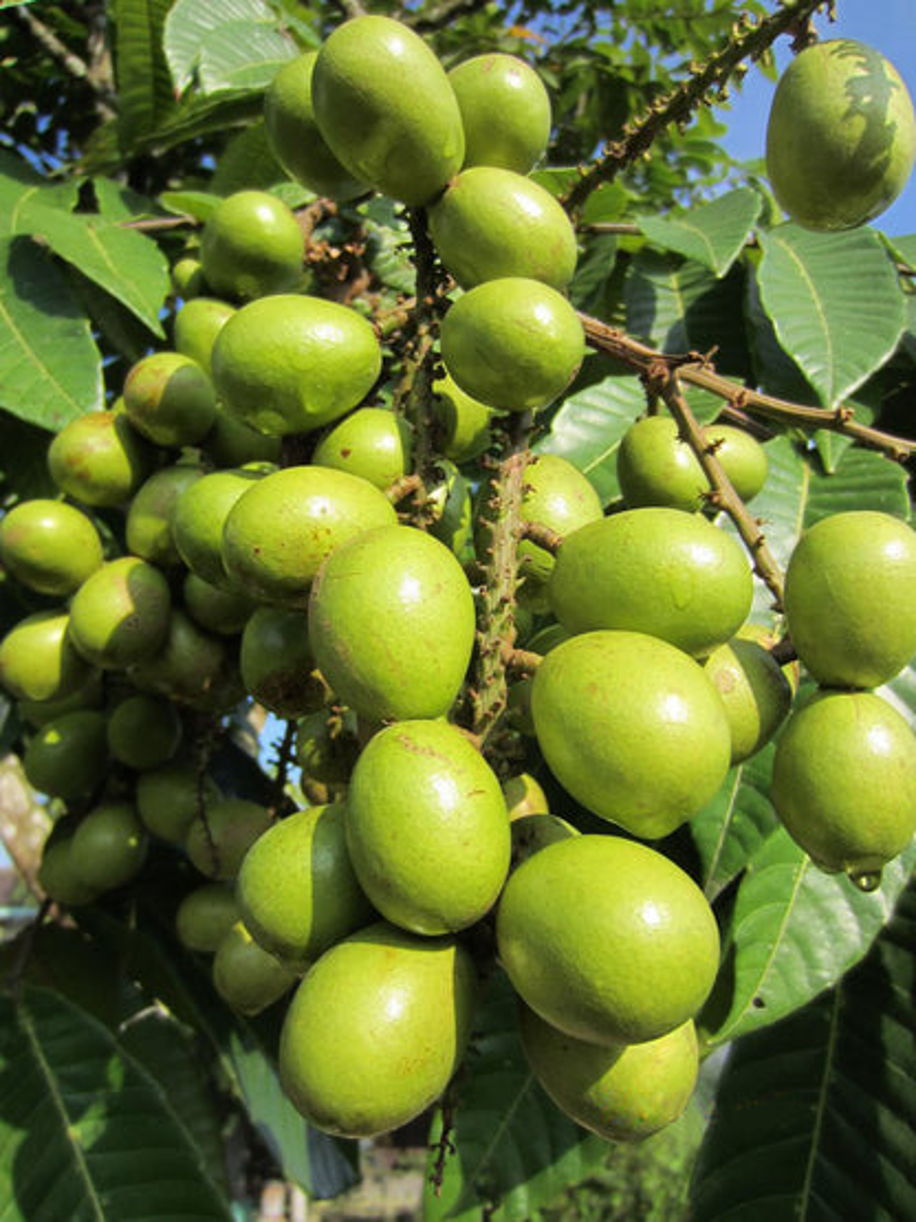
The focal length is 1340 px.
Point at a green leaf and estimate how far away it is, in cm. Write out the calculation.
Position in the image: (831, 304)
Opposite edges: (795, 225), (862, 382)
Span in pixels = √((862 - 795)² + (382 - 225)²) = 171 px
Actual span ≈ 4.9 cm
Distance = focal length · actual span / span in pixels = 1340 · 4.9 / 171 = 38.4 cm
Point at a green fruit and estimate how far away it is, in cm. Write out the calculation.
Position in the image: (606, 939)
Opposite edges: (507, 886), (707, 994)
Span in pixels = √((707 - 507)² + (994 - 886)²) = 227 px
Actual span ≈ 3.6 cm
Distance = focal length · actual span / span in pixels = 1340 · 3.6 / 227 = 21.3 cm
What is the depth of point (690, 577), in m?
0.24
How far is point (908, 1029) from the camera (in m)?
0.35
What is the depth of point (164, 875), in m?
0.49
